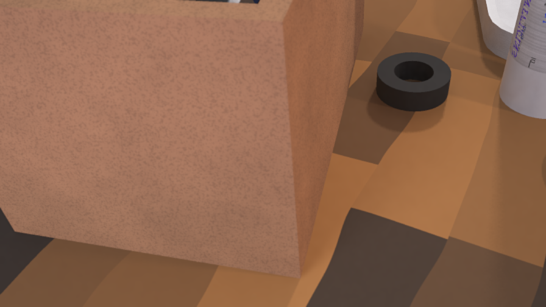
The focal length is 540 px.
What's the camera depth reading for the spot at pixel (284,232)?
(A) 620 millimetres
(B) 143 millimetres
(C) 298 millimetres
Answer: C
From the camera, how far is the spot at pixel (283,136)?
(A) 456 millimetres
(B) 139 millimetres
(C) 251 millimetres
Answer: C
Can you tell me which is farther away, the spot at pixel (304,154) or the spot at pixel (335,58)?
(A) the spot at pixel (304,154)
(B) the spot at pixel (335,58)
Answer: B
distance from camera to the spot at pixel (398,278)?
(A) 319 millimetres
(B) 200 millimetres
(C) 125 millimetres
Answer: A
